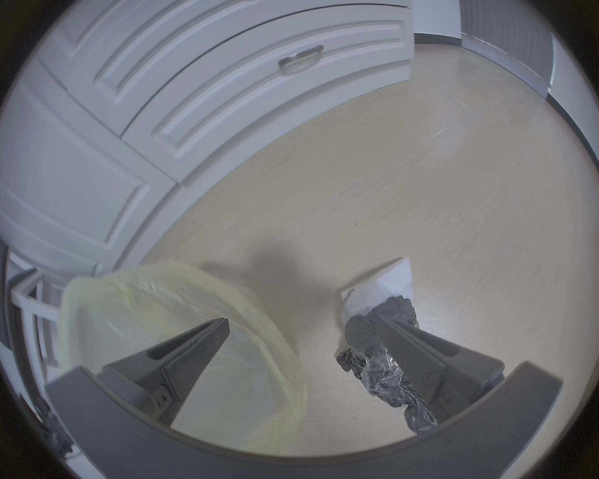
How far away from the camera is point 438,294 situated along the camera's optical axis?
0.168 m

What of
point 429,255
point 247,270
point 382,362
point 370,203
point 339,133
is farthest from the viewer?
point 339,133

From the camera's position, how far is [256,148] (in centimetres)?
38.4

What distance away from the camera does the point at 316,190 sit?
289 mm

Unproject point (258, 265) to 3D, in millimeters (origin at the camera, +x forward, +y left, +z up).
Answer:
(279, 72, -45)

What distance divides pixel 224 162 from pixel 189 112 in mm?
152

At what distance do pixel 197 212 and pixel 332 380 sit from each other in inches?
18.85

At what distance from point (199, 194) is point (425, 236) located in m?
0.527

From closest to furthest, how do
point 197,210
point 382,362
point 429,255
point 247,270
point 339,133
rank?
point 382,362, point 429,255, point 247,270, point 339,133, point 197,210

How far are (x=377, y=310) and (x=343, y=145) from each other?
318 mm

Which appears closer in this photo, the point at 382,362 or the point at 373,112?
the point at 382,362

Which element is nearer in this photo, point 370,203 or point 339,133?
point 370,203

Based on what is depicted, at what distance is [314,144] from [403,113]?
0.247m

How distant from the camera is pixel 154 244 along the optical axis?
0.443 m

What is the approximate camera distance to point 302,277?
0.802 feet

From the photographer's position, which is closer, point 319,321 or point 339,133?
point 319,321

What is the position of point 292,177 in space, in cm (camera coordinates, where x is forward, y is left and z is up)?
(31.9, 1.3, 12.7)

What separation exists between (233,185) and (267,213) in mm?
153

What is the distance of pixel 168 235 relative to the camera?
422 mm

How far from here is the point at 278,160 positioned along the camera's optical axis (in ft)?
1.163

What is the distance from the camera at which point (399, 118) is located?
0.289 meters

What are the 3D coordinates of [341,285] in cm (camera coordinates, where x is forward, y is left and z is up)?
(21.9, -6.0, -6.4)

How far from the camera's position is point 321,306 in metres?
0.219
